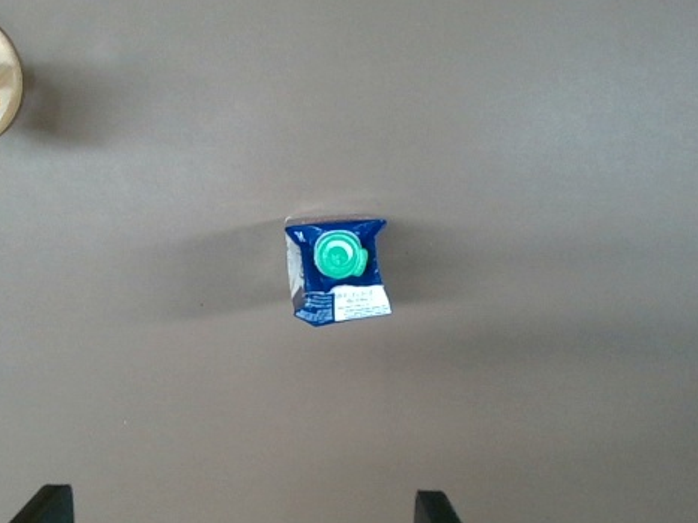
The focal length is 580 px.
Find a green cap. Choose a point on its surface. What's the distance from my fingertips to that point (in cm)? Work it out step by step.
Where the fingertips would meet: at (244, 522), depth: about 16.4 cm
Green cap: at (341, 259), depth: about 39.4 cm
Ahead = object depth - fingertip depth = 39.4 - 16.4 = 23.0 cm
Right of the fingertips: about 5.1 cm
Down from the fingertips: about -9.2 cm
Distance = sqrt(ahead^2 + right^2 + down^2) = sqrt(23.0^2 + 5.1^2 + (-9.2)^2) = 25.3 cm
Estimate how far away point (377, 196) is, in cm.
58.5
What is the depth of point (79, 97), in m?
0.572
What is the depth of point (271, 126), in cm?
57.4
